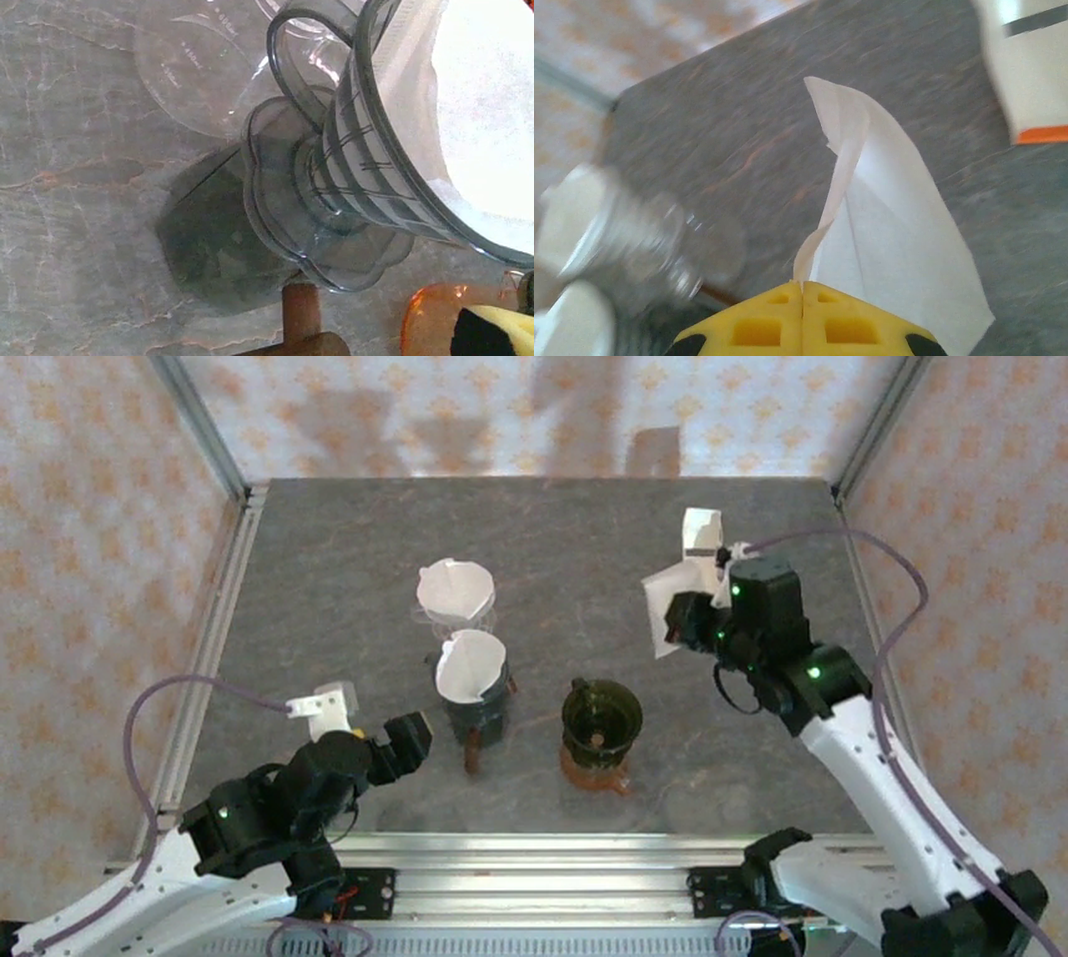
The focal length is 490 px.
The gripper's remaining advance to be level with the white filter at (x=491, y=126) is 0.060 meters.
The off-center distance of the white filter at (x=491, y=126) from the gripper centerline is 0.080 meters right.
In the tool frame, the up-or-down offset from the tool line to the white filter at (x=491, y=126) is 0.018 meters up.
